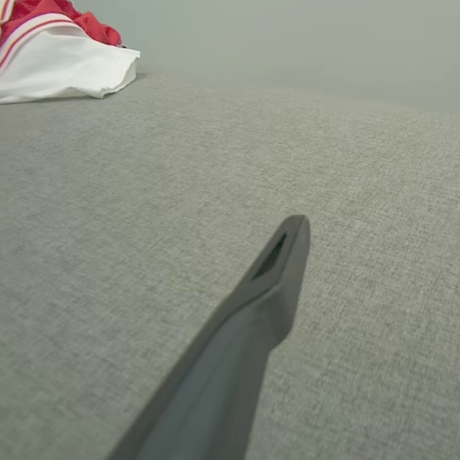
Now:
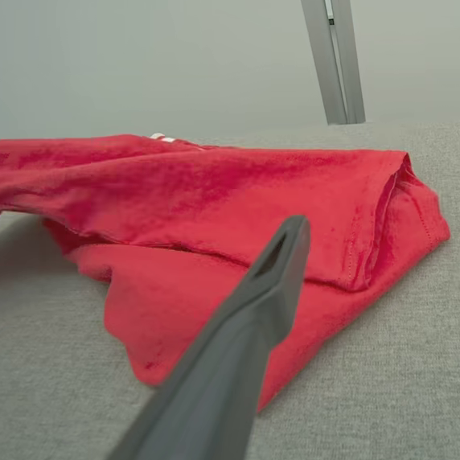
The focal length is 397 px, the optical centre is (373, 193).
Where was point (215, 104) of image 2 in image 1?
[346, 65]
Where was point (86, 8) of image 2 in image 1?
out of view
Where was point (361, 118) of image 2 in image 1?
out of view
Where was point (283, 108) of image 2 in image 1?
[422, 89]
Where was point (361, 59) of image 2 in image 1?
out of view
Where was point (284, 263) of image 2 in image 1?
on the gripper
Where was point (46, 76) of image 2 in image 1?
out of view
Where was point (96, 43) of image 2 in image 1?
out of view
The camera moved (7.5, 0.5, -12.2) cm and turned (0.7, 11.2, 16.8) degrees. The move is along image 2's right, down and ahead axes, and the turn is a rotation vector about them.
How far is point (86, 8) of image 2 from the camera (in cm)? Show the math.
Same point in image 1: out of view, so can't triangulate
Estimated depth: about 67.4 cm
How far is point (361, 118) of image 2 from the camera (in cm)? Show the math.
Same point in image 1: out of view, so can't triangulate
Estimated depth: about 74.0 cm
